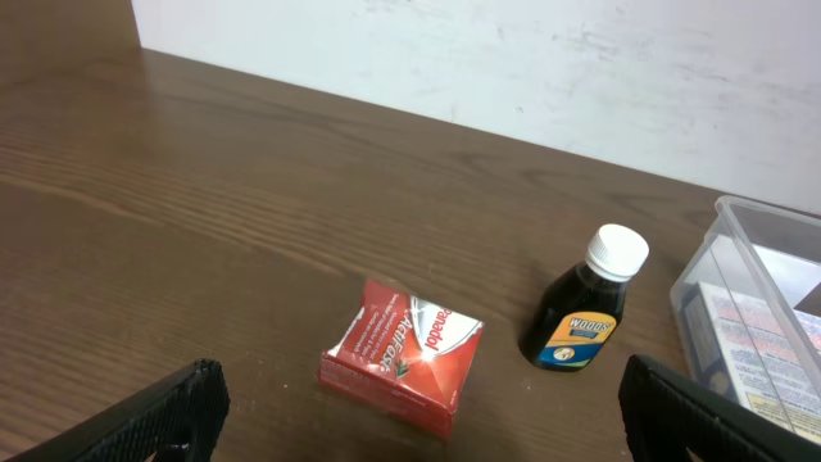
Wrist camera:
If a camera held a short fixed distance away must tile images to capture a whole object, which of the white cap located at (617, 249) or the red box located at (398, 363) would need more tiles?
the red box
Taking image rows numbered from the bottom, is the row of the white cap located at (617, 249) minus the row of the small dark bottle located at (577, 320) positive or negative?
positive
Lit by the same flash from equal distance, which of the red box located at (398, 363) or the white cap located at (617, 249) would block more of the light?
the red box
